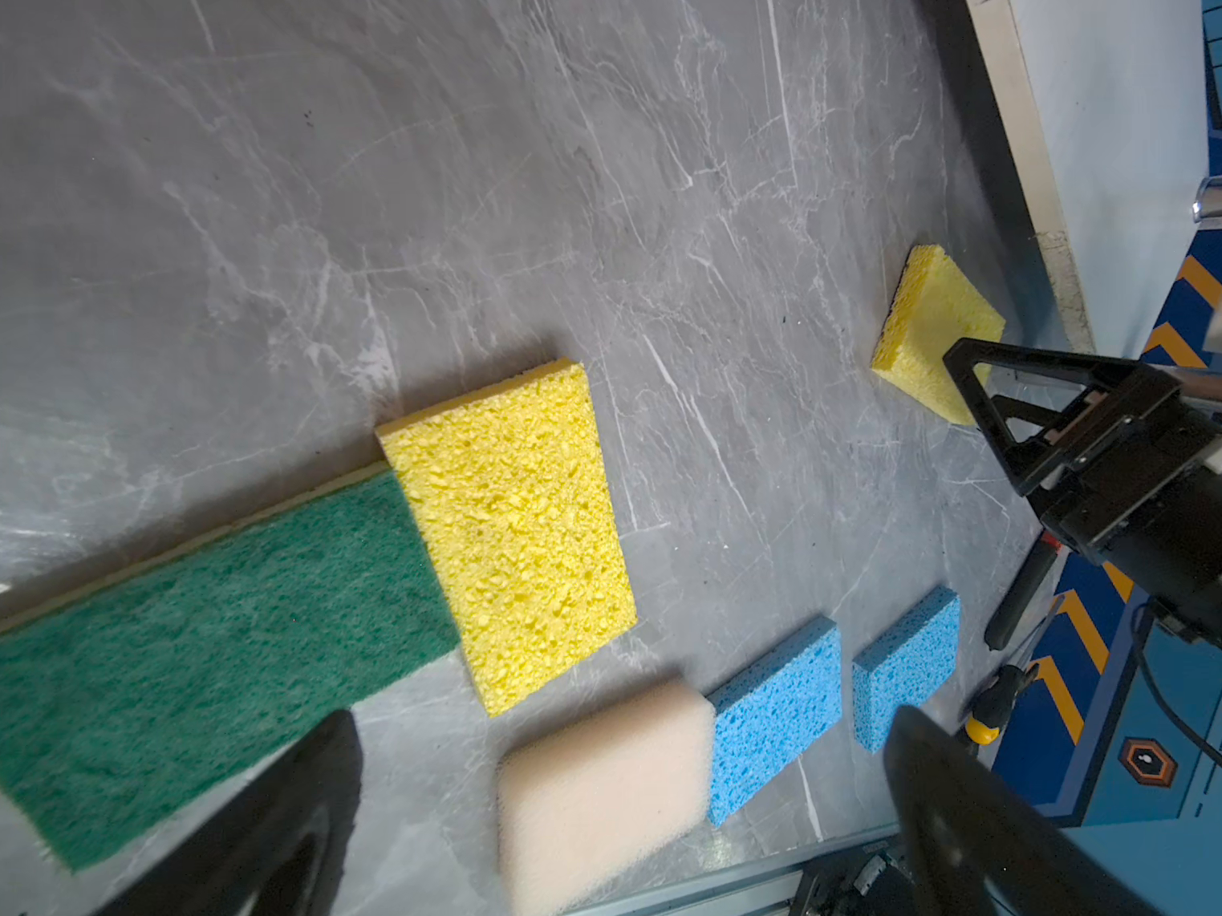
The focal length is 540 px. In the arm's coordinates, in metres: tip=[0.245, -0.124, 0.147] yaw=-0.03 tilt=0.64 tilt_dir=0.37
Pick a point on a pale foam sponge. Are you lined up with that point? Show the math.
Pale foam sponge: at (604, 790)
Spot straight below the gripper: (440, 518)
Offset right in the image ≈ 0.061 m
Offset up in the image ≈ -0.138 m
Image right, in the arm's axes = (cos(yaw), sin(yaw)) = (cos(-0.03), sin(-0.03)) = (1.000, -0.030)
Image up, in the arm's axes = (-sin(yaw), cos(yaw)) = (0.030, 1.000)
Move = offset right × image right + offset up × image up = 0.061 × (1.000, -0.030) + (-0.138) × (0.030, 1.000) = (0.057, -0.140) m
New position = tip + move = (0.245, -0.124) + (0.057, -0.140) = (0.302, -0.264) m
Length of the move = √(0.057² + (-0.140)²) = 0.151 m
Lined up (within 0.02 m)? 0.151 ≥ 0.02, so no
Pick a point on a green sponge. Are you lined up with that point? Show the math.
Green sponge: at (123, 696)
Spot straight below the gripper: (440, 518)
Offset right in the image ≈ -0.088 m
Offset up in the image ≈ -0.028 m
Image right, in the arm's axes = (cos(yaw), sin(yaw)) = (cos(-0.03), sin(-0.03)) = (1.000, -0.030)
Image up, in the arm's axes = (-sin(yaw), cos(yaw)) = (0.030, 1.000)
Move = offset right × image right + offset up × image up = -0.088 × (1.000, -0.030) + (-0.028) × (0.030, 1.000) = (-0.089, -0.025) m
New position = tip + move = (0.245, -0.124) + (-0.089, -0.025) = (0.156, -0.149) m
Length of the move = √((-0.089)² + (-0.025)²) = 0.092 m
Lined up (within 0.02 m)? 0.092 ≥ 0.02, so no
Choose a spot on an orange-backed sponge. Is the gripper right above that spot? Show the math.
Orange-backed sponge: at (497, 455)
Spot straight below the gripper: (440, 518)
Offset right in the image ≈ 0.020 m
Offset up in the image ≈ 0.019 m
Image right, in the arm's axes = (cos(yaw), sin(yaw)) = (cos(-0.03), sin(-0.03)) = (1.000, -0.030)
Image up, in the arm's axes = (-sin(yaw), cos(yaw)) = (0.030, 1.000)
Move = offset right × image right + offset up × image up = 0.020 × (1.000, -0.030) + 0.019 × (0.030, 1.000) = (0.021, 0.018) m
New position = tip + move = (0.245, -0.124) + (0.021, 0.018) = (0.266, -0.106) m
Length of the move = √(0.021² + 0.018²) = 0.028 m
Lined up (within 0.02 m)? 0.028 ≥ 0.02, so no
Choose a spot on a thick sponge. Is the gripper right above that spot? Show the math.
Thick sponge: at (903, 666)
Spot straight below the gripper: (440, 518)
Offset right in the image ≈ 0.331 m
Offset up in the image ≈ -0.189 m
Image right, in the arm's axes = (cos(yaw), sin(yaw)) = (cos(-0.03), sin(-0.03)) = (1.000, -0.030)
Image up, in the arm's axes = (-sin(yaw), cos(yaw)) = (0.030, 1.000)
Move = offset right × image right + offset up × image up = 0.331 × (1.000, -0.030) + (-0.189) × (0.030, 1.000) = (0.325, -0.199) m
New position = tip + move = (0.245, -0.124) + (0.325, -0.199) = (0.570, -0.323) m
Length of the move = √(0.325² + (-0.199)²) = 0.381 m
Lined up (within 0.02 m)? 0.381 ≥ 0.02, so no
